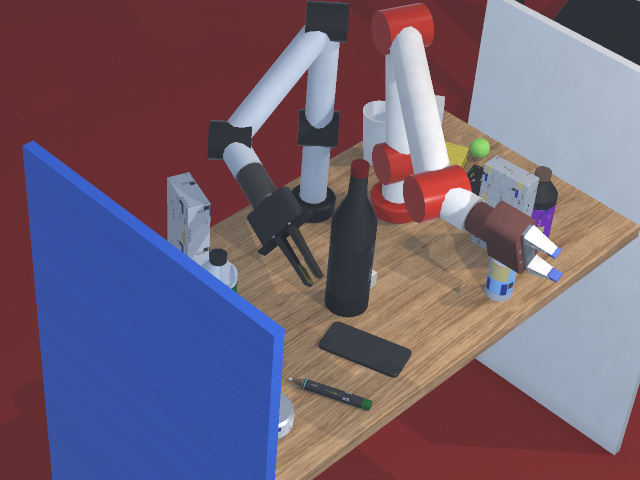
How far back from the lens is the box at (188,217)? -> It's about 2.39 m away.
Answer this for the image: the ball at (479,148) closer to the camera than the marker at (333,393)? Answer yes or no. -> no
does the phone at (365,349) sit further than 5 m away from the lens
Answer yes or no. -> no
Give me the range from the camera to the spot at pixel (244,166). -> Approximately 2.34 m.
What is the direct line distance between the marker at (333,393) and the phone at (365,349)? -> Around 0.12 m.
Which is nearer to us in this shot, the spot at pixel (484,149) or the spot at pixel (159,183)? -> The spot at pixel (484,149), by the look of it.
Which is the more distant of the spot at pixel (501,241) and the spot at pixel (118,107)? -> The spot at pixel (118,107).
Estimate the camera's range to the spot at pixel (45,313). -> It's about 2.38 m away.
